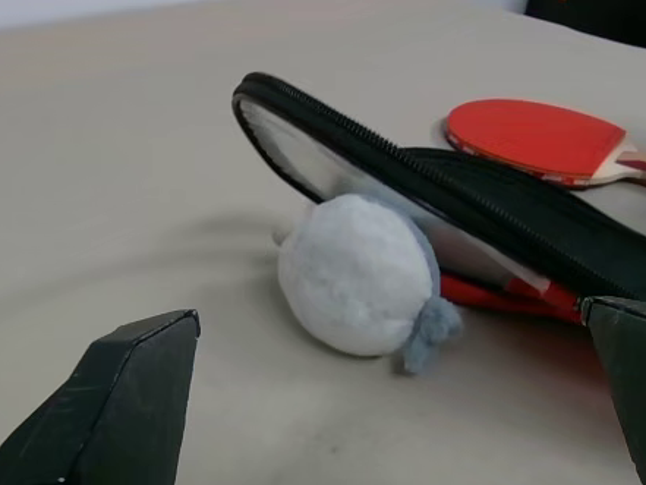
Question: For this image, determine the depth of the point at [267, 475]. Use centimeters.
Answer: 21.3 centimeters.

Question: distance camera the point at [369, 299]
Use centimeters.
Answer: 22.6 centimeters.

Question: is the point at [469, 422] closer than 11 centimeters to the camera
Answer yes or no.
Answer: No.

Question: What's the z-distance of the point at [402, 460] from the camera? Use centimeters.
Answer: 22.1 centimeters.

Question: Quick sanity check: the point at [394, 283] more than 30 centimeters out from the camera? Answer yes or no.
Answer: No.

